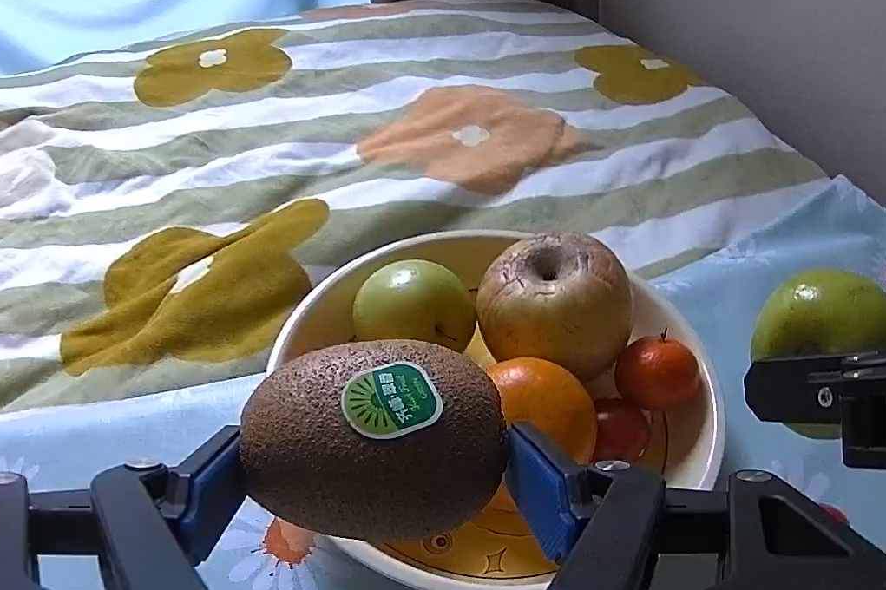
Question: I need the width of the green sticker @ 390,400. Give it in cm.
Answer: 1.9 centimetres.

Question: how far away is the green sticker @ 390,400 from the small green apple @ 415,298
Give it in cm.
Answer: 15.7 centimetres.

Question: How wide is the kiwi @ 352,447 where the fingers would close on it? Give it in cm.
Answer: 5.7 centimetres.

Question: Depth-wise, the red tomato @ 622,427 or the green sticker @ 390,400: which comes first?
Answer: The green sticker.

